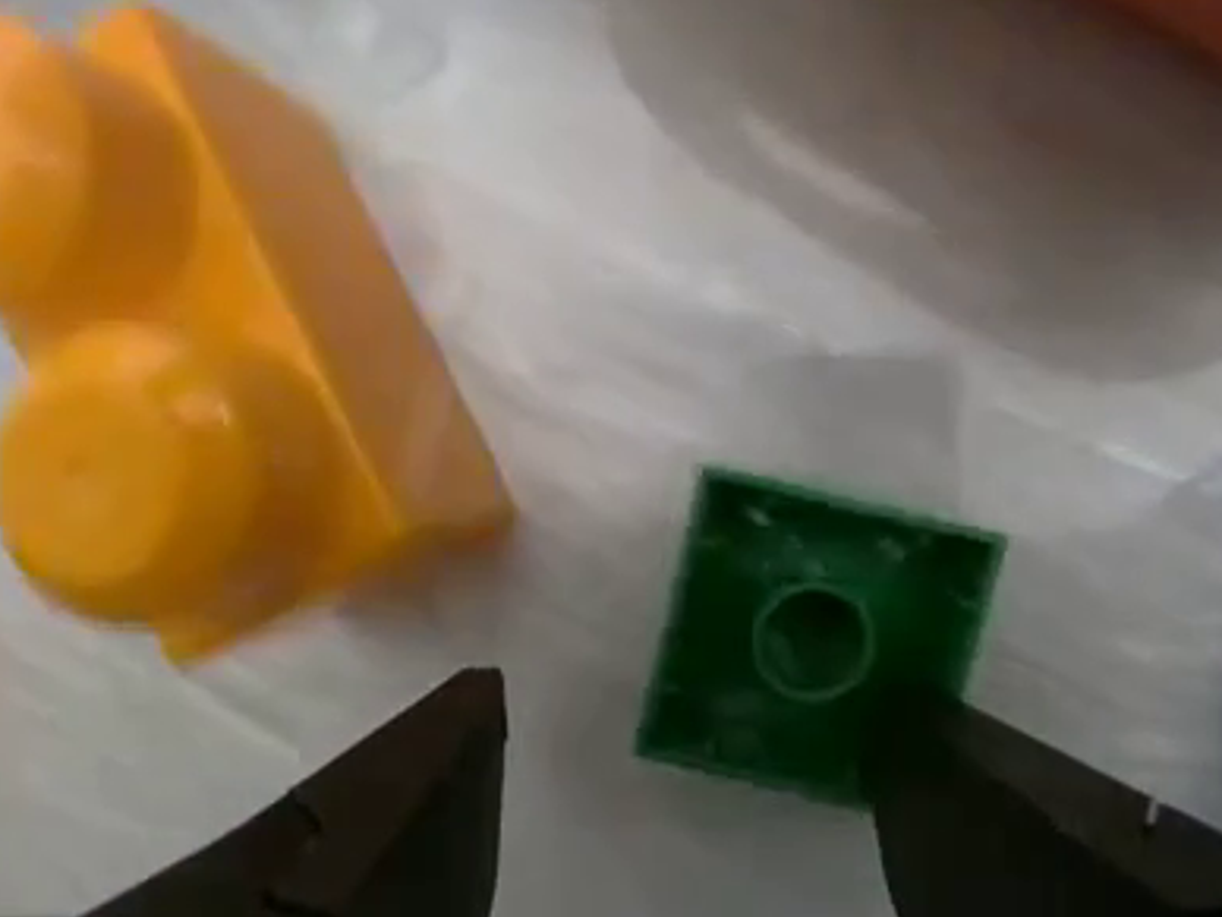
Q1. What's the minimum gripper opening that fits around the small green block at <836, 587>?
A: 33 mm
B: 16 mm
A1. A

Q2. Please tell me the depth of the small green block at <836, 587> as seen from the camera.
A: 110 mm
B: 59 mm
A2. A

